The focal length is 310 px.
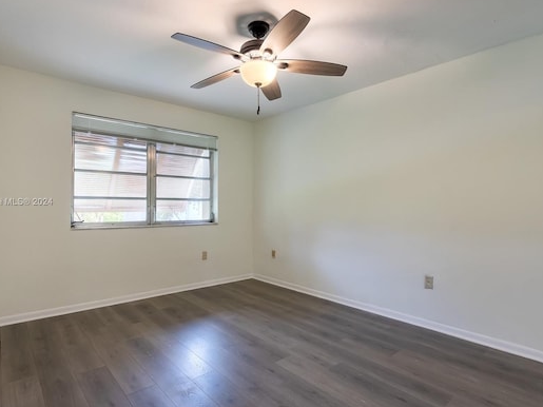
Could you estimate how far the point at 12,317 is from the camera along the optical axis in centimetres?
277

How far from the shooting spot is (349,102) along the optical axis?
3571 mm

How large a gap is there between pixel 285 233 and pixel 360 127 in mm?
1707

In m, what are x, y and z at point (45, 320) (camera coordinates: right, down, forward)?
(-2.19, 1.13, 2.88)

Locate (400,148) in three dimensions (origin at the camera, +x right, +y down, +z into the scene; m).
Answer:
(1.28, -0.56, 3.18)

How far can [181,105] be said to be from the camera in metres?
3.94

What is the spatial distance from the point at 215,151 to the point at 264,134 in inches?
30.7

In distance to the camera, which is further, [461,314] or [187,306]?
[187,306]

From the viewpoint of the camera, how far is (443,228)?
2.89 m

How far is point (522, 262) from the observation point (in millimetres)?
2488

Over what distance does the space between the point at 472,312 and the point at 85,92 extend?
14.0 ft

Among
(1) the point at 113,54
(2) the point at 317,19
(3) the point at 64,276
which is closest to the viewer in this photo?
(2) the point at 317,19

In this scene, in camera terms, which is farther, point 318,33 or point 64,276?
point 64,276

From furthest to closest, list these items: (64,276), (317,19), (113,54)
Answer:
(64,276)
(113,54)
(317,19)

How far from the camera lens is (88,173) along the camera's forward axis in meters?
3.31

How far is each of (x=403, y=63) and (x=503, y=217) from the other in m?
1.55

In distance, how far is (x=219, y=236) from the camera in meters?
4.40

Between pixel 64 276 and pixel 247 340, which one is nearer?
pixel 247 340

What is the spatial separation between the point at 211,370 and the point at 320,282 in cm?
203

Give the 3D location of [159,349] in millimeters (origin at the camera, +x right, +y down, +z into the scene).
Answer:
(-875, 1138, 2368)

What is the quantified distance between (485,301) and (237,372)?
2092 mm

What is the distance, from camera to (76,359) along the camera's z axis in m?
2.18

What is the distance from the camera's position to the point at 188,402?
69.1 inches
